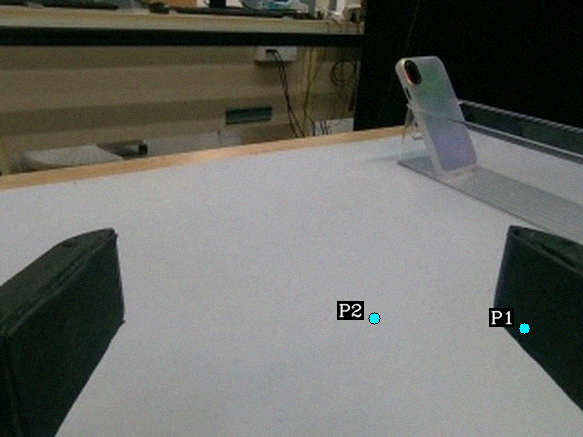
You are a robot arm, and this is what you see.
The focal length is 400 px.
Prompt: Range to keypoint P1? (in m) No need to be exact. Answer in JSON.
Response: {"result_m": 0.09}

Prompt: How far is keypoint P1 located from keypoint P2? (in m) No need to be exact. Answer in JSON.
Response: {"result_m": 0.16}

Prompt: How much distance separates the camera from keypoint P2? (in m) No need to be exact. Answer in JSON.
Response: {"result_m": 0.25}

